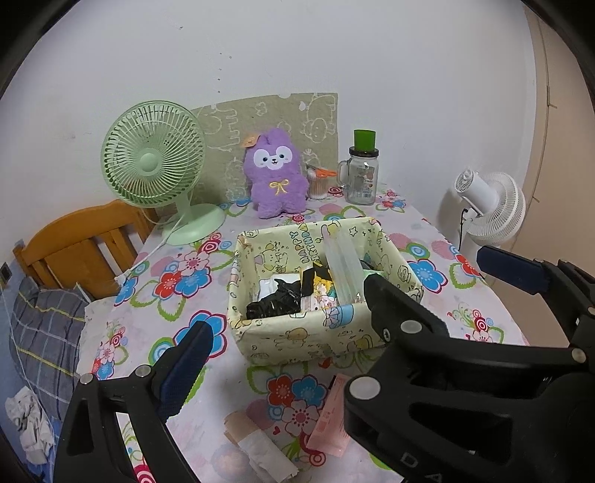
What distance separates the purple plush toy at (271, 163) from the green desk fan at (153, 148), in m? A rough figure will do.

about 0.26 meters

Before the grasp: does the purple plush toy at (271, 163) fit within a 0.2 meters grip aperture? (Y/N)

Y

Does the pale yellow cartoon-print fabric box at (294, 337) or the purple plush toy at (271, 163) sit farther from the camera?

the purple plush toy

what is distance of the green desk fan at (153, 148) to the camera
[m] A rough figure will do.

about 0.30 meters

